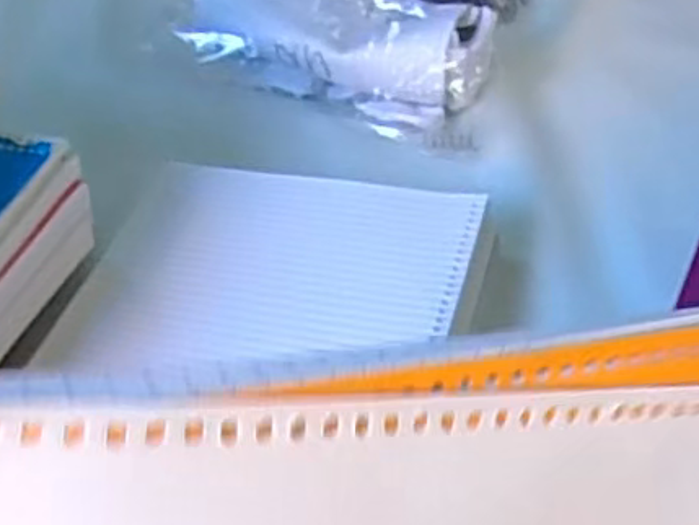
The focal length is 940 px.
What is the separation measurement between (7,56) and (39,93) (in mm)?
89

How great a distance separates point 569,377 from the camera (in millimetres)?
192

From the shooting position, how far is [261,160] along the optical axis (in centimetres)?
60.6

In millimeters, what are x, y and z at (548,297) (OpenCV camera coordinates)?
(113, 20, 529)

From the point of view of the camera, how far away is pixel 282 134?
631mm

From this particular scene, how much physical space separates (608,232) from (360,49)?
210mm

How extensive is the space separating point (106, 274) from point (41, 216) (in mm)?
54

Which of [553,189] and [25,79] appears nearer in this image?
[553,189]

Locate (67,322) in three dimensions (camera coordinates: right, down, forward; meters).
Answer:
(-0.145, 0.031, 0.487)

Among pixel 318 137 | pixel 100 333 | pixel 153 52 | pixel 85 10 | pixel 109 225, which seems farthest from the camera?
pixel 85 10

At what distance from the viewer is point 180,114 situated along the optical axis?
653mm

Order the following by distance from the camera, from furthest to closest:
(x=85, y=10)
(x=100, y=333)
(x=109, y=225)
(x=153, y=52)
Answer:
(x=85, y=10)
(x=153, y=52)
(x=109, y=225)
(x=100, y=333)

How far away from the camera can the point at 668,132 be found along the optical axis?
2.048ft

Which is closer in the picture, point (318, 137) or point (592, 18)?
point (318, 137)

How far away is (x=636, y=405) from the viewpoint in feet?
0.666

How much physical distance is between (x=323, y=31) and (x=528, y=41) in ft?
0.534

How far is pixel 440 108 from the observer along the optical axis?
65.0cm

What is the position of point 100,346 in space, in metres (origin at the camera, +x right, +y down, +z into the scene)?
(-0.125, 0.042, 0.472)

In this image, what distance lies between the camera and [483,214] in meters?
0.519

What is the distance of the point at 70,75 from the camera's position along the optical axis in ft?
2.257

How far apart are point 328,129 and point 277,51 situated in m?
0.076

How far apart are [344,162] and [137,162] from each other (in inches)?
5.14
